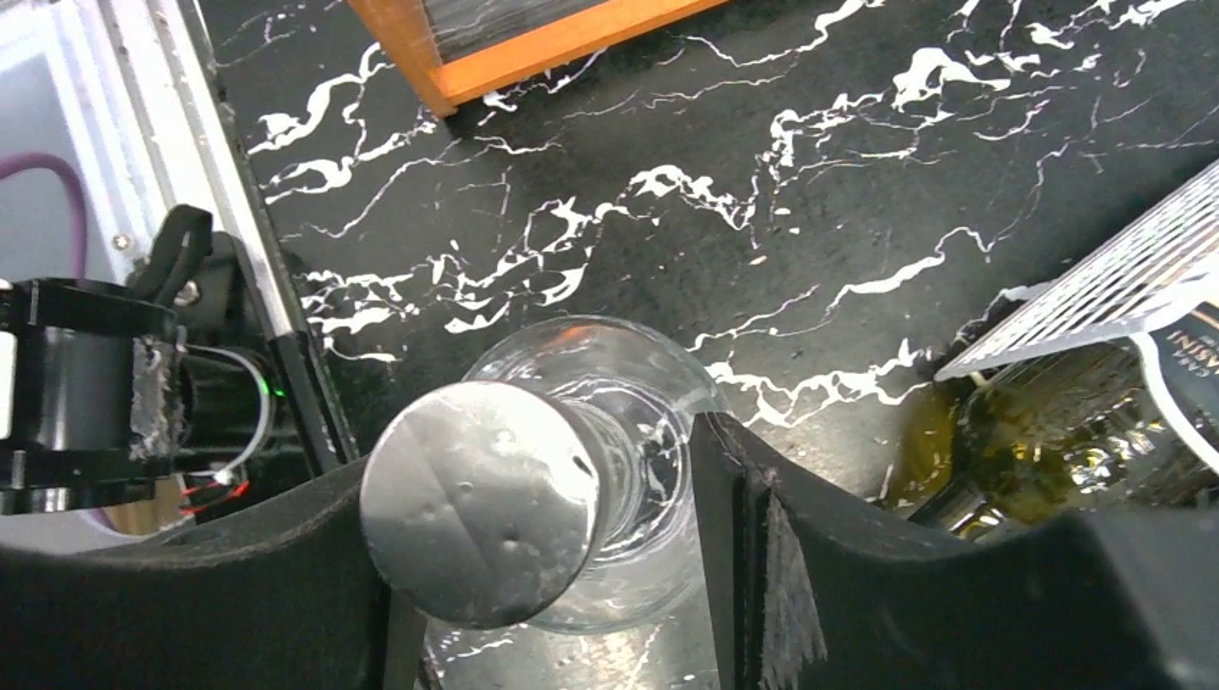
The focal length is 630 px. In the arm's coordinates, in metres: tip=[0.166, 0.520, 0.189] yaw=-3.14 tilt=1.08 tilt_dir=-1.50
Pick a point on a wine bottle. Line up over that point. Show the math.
Wine bottle: at (1086, 431)
Going straight down, the gripper lands at: (577, 425)
Offset right in the picture: about 0.171 m
Offset up in the picture: about 0.002 m
Picture right, in the arm's axes = (cos(yaw), sin(yaw)) = (cos(-3.14), sin(-3.14)) = (-1.000, -0.002)
Picture up, in the arm's axes = (-sin(yaw), cos(yaw)) = (0.002, -1.000)
Move = offset right * picture right + offset up * picture up = 0.171 * (-1.000, -0.002) + 0.002 * (0.002, -1.000) = (-0.171, -0.002) m
New position = tip + move = (0.166, 0.520) + (-0.171, -0.002) = (-0.005, 0.518) m
Length of the move = sqrt((-0.171)^2 + (-0.002)^2) = 0.171 m
Lined up already (within 0.02 m)? 0.171 >= 0.02, so no
